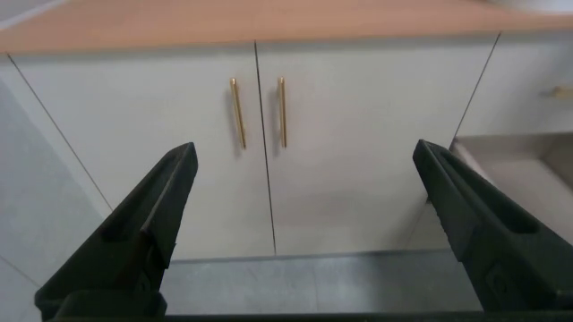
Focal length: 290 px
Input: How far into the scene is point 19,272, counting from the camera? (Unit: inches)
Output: 18.8
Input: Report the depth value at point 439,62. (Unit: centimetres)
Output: 48.6
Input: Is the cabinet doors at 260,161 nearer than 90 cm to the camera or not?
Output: Yes
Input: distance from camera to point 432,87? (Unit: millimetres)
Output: 518
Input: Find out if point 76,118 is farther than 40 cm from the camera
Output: Yes
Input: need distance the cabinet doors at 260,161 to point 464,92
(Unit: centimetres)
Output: 41.0
